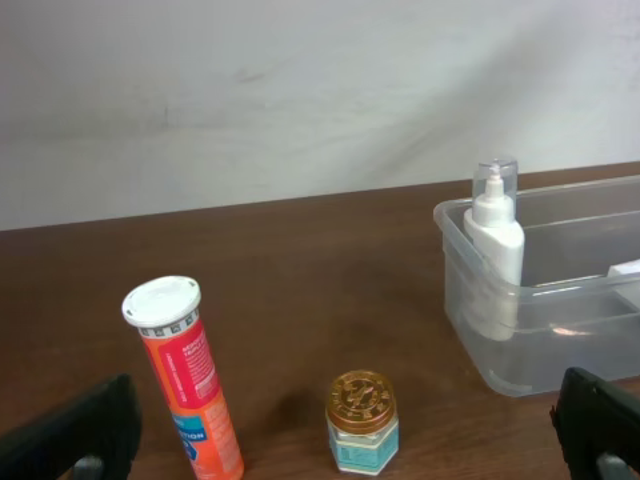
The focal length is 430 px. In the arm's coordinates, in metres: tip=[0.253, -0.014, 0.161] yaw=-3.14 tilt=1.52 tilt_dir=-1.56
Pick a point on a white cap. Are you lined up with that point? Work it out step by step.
White cap: at (162, 300)
Where the gripper would land if it went straight down: below the image
Error right in the image: about -0.089 m
Error up in the image: about 0.092 m
Image right, in the arm's axes = (cos(yaw), sin(yaw)) = (cos(-3.14), sin(-3.14)) = (-1.000, -0.002)
Image up, in the arm's axes = (-sin(yaw), cos(yaw)) = (0.002, -1.000)
Move = error right * image right + error up * image up = -0.089 * (-1.000, -0.002) + 0.092 * (0.002, -1.000) = (0.089, -0.092) m
New position = tip + move = (0.253, -0.014) + (0.089, -0.092) = (0.342, -0.106) m
Length of the move = sqrt(0.089^2 + (-0.092)^2) = 0.128 m
Lined up (within 0.02 m)? 0.128 >= 0.02, so no
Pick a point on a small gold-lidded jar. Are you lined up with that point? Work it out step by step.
Small gold-lidded jar: at (360, 399)
Where the gripper would land if it went straight down: below the image
Error right in the image: about -0.001 m
Error up in the image: about 0.104 m
Image right, in the arm's axes = (cos(yaw), sin(yaw)) = (cos(-3.14), sin(-3.14)) = (-1.000, -0.002)
Image up, in the arm's axes = (-sin(yaw), cos(yaw)) = (0.002, -1.000)
Move = error right * image right + error up * image up = -0.001 * (-1.000, -0.002) + 0.104 * (0.002, -1.000) = (0.001, -0.104) m
New position = tip + move = (0.253, -0.014) + (0.001, -0.104) = (0.254, -0.118) m
Length of the move = sqrt(0.001^2 + (-0.104)^2) = 0.104 m
Lined up (within 0.02 m)? 0.104 >= 0.02, so no
